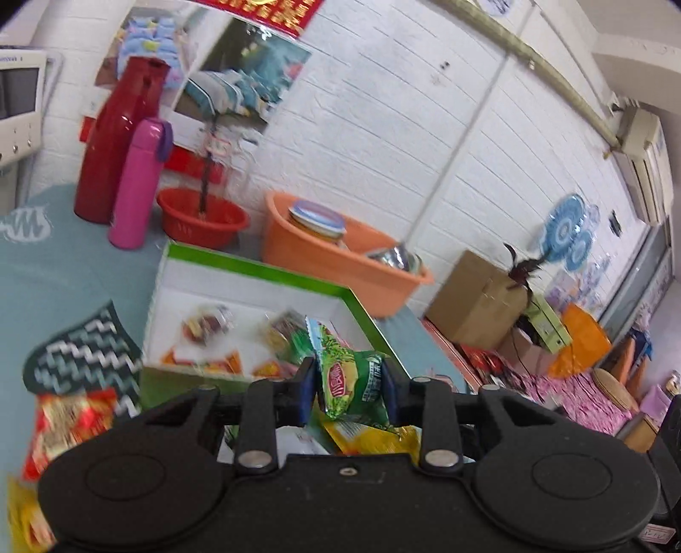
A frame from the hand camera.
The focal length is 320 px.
Input: In this picture, how far from the camera is the dark zigzag-patterned mat @ (84, 357)?
A: 17 in
B: 9 in
Output: B
Input: how far apart pixel (332, 378) and the dark zigzag-patterned mat @ (84, 357)
A: 70 in
B: 10 in
C: 19 in
D: 37 in
Output: B
Input: Is pixel (332, 378) less than 3 in from the camera?
A: No
B: Yes
Output: A
Input: Give me the range from the camera to pixel (295, 72).
A: 19 in
B: 2 in
C: 9 in
D: 4 in
Output: A
Input: Work out how far pixel (323, 491) is from the camera's viewpoint.
A: 2 in
B: 1 in
Output: A
Input: Which is the more faraway one, pixel (333, 444) or pixel (164, 92)?
A: pixel (333, 444)
B: pixel (164, 92)
Output: B
Input: How long would a straight line from pixel (323, 491) to pixel (236, 130) be?
A: 101 in
B: 63 in
C: 39 in
D: 24 in
Output: D
Input: How far does pixel (290, 69) sit from pixel (164, 92)?
A: 10 in
B: 20 in
Output: A
